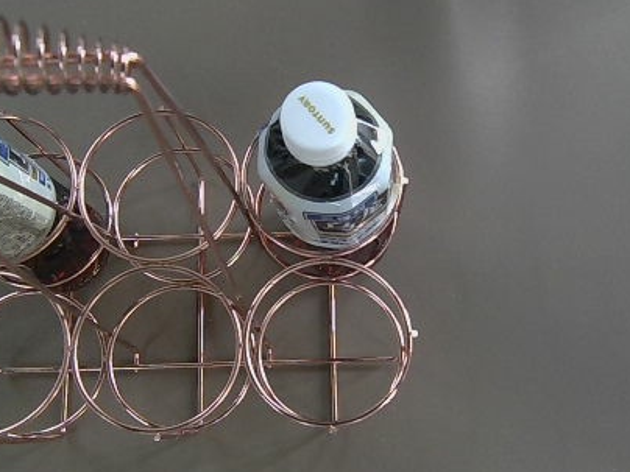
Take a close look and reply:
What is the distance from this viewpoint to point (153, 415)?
472mm

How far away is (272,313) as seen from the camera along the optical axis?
0.452 metres

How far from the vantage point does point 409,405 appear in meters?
0.467

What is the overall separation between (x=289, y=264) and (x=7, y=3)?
0.953 feet

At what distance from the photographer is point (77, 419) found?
0.472m

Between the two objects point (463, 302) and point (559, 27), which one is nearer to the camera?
point (463, 302)

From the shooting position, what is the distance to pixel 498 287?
486 mm

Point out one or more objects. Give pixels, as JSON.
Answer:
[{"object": "copper wire rack", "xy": [332, 362]}]

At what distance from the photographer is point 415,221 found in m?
0.500

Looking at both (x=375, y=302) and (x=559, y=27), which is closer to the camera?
(x=375, y=302)

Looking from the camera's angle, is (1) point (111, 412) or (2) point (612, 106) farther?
(2) point (612, 106)

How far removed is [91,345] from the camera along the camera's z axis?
48.6cm

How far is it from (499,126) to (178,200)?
23.3cm

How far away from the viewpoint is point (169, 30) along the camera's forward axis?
0.547 m

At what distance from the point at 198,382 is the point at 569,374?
0.801ft

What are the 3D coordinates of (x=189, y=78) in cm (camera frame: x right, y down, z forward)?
(-9.0, -11.3, 53.6)

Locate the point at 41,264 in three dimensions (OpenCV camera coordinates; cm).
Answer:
(-15.4, 1.6, 41.8)

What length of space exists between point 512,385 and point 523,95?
20.8 cm
